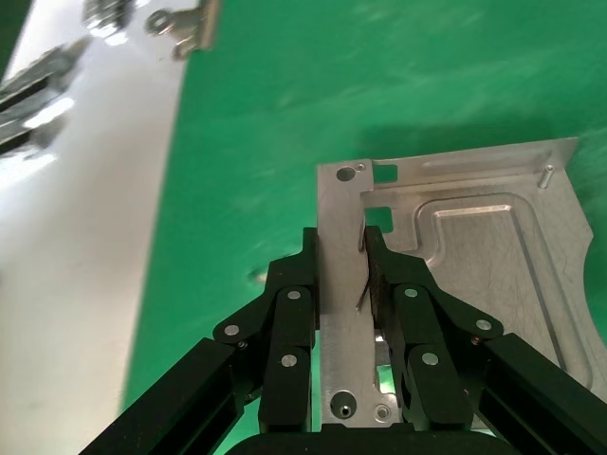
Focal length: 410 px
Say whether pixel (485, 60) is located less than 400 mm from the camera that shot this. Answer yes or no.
Yes
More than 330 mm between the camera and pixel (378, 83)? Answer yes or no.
No
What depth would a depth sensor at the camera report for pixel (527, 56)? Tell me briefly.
Somewhere near 230 mm.
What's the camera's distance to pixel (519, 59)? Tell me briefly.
The depth is 231 mm.
